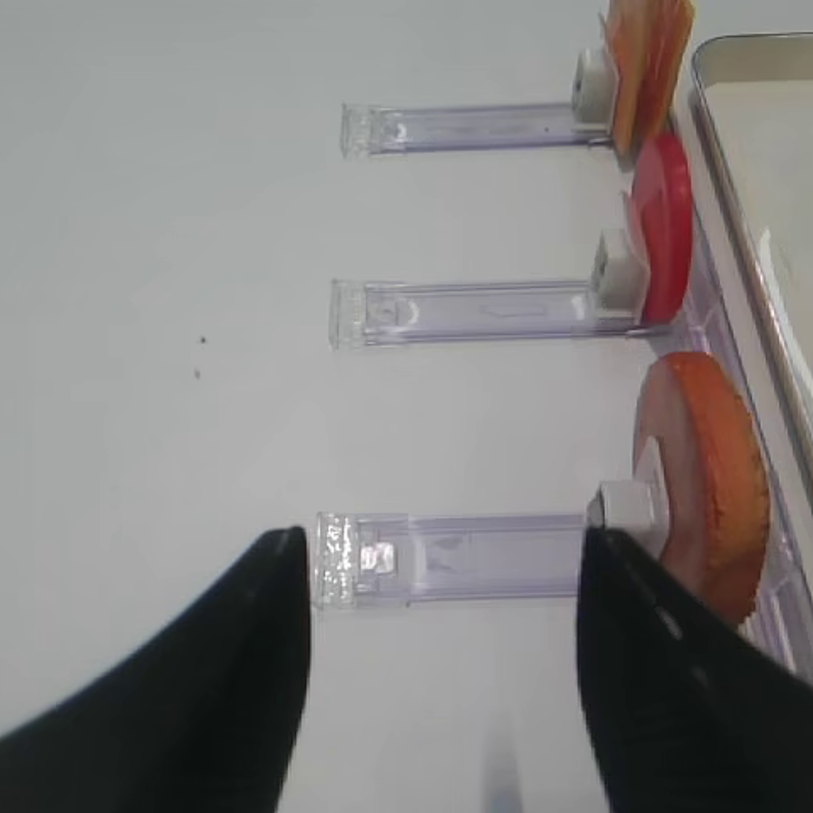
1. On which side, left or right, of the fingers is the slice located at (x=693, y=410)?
To line up with the slice located at (x=693, y=410), the gripper must shift right.
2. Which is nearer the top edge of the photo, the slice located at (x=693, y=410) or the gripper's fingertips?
The slice located at (x=693, y=410) is nearer the top of the photo than the gripper's fingertips.
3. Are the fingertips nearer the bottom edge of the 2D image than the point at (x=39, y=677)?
No.
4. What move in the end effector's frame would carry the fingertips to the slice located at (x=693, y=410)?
The TCP reaches the slice located at (x=693, y=410) after a tool-frame translation of 0.078 m right, 0.034 m down and 0.127 m forward.
